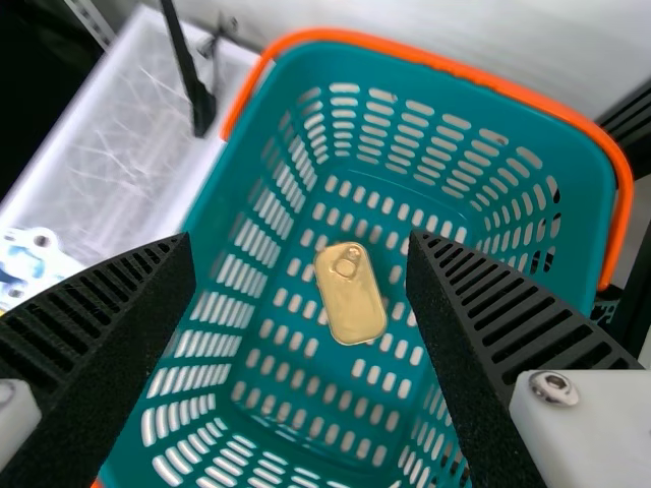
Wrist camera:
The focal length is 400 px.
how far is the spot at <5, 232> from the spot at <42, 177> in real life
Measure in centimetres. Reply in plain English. The spot at <42, 177> and the spot at <5, 232> are 7.8 centimetres apart.
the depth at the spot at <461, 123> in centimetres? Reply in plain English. The camera is separated from the spot at <461, 123> by 33.3 centimetres.
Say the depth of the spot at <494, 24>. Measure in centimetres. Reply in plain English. The camera's distance to the spot at <494, 24> comes out to 41.8 centimetres.
